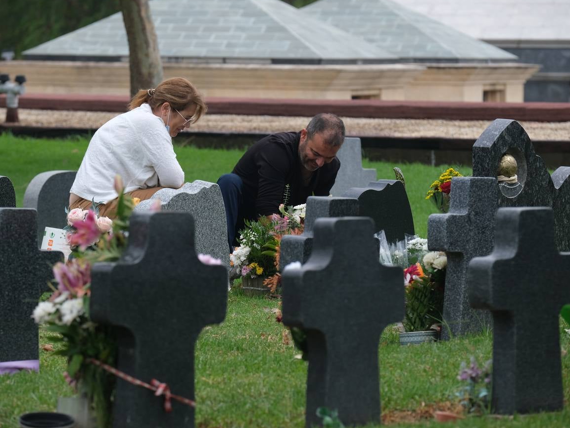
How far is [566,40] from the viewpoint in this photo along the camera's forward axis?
56.7 metres

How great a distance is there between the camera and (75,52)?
42.9 metres

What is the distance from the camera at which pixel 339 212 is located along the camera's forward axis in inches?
335

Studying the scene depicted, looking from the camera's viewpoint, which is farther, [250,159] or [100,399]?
[250,159]

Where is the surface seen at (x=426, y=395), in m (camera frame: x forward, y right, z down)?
(8.56, 0.62, 0.79)

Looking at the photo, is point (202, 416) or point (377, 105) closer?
point (202, 416)

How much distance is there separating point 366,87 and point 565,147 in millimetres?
16595

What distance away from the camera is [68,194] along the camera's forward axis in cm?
1646

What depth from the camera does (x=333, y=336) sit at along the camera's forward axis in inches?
289

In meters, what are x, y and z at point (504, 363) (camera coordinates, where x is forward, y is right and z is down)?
(7.86, 0.88, 0.60)

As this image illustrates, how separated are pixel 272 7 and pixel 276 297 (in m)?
33.1

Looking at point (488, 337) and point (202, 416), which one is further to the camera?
point (488, 337)

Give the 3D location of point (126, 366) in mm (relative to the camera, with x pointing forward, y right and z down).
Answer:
(7055, -567, 545)

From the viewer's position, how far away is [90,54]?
140 feet

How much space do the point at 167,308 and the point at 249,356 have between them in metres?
3.13

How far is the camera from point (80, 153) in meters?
29.3

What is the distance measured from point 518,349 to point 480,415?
343mm

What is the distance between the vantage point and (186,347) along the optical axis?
23.6ft

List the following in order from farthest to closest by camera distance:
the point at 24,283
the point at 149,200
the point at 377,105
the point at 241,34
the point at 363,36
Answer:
the point at 363,36
the point at 241,34
the point at 377,105
the point at 149,200
the point at 24,283

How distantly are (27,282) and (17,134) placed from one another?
24.6m

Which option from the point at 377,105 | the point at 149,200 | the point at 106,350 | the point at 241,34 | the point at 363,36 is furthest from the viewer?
the point at 363,36

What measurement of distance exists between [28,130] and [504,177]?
73.6 feet

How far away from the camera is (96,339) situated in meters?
7.20
